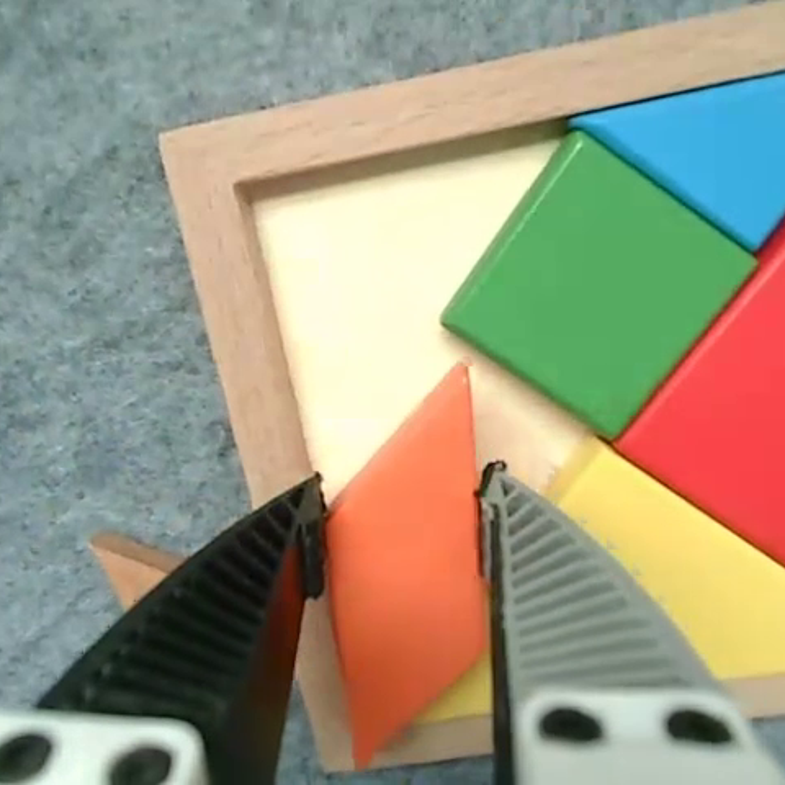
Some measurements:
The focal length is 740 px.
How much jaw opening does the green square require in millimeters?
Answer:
35 millimetres.
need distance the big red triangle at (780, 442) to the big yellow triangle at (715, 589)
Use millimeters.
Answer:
28 millimetres.
